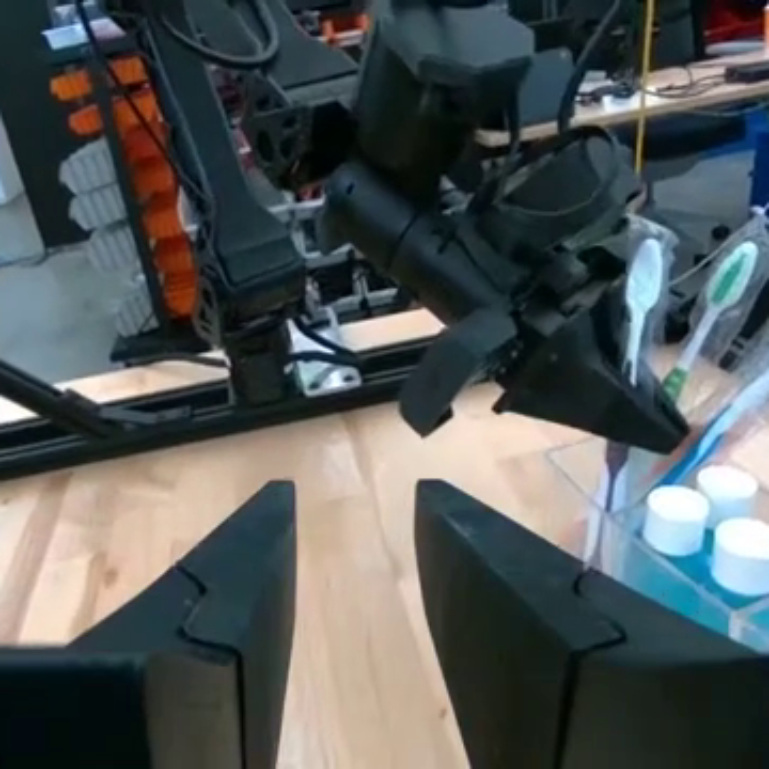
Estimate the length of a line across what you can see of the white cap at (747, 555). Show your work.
Actual size ≈ 2.9 cm
Opposite edges: (743, 595), (752, 520)
Apparent size = √((752 - 743)² + (595 - 520)²) = 76 px
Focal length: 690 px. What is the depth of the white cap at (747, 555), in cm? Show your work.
Distance from the camera = focal length × actual size / apparent size = 690 × 2.9 / 76 = 26.3 cm
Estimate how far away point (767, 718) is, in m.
0.04
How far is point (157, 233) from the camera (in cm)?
251.0
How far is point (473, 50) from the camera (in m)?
0.28
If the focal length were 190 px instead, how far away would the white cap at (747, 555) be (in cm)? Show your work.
Distance from the camera = focal length × actual size / apparent size = 190 × 2.9 / 76 = 7.2 cm
